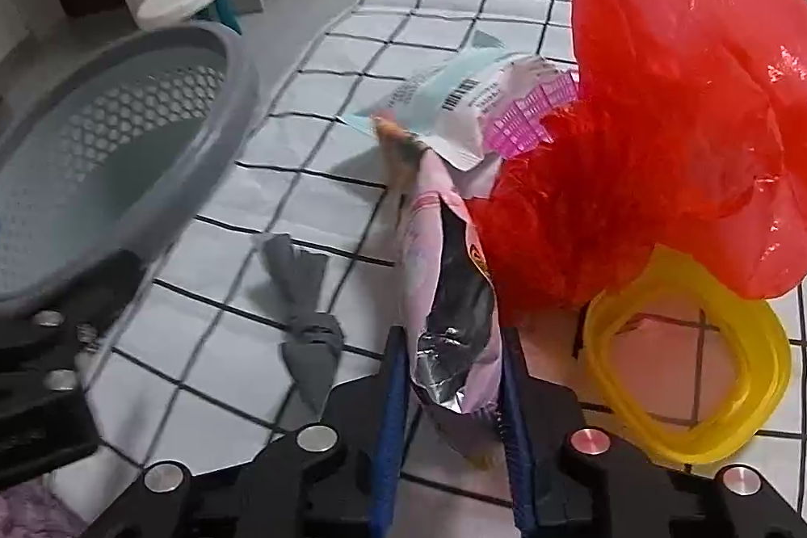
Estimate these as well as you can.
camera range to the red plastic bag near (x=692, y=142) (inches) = 4
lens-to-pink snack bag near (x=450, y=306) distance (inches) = 4
